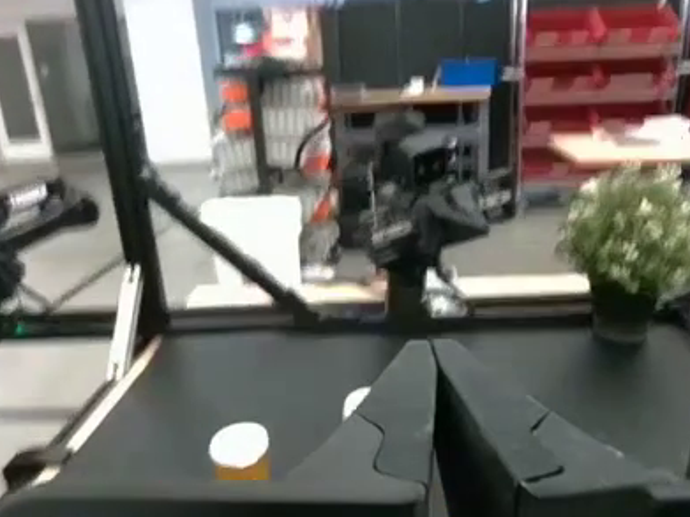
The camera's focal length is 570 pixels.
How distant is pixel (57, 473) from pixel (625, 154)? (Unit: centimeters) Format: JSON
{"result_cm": 256.0}
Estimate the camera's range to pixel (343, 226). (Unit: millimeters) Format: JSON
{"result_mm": 3661}
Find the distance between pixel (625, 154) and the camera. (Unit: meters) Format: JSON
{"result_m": 2.490}
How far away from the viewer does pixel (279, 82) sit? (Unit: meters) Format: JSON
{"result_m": 2.773}
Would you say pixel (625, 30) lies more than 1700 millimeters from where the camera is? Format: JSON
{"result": true}
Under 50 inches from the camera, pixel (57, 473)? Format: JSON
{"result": true}
